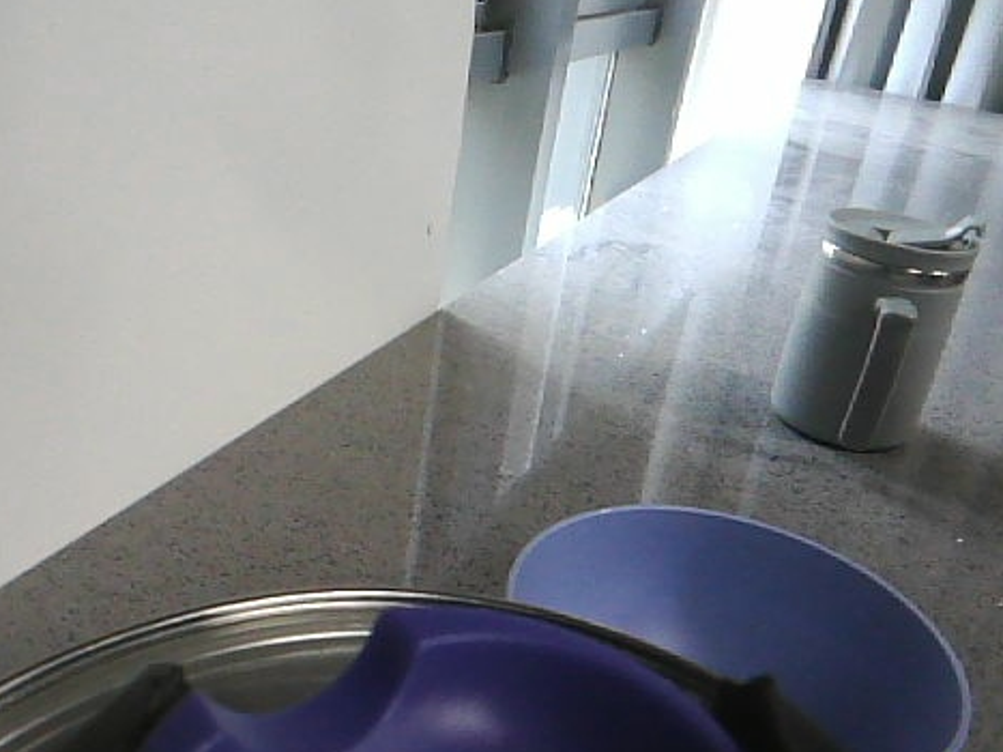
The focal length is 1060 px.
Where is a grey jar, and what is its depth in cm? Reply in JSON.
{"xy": [879, 301], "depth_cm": 57.8}
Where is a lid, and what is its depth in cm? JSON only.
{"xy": [894, 241], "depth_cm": 58.8}
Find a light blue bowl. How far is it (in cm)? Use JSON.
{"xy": [742, 596], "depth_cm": 41.1}
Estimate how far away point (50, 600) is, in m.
0.405
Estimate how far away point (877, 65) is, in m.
2.093
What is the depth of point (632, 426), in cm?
61.6
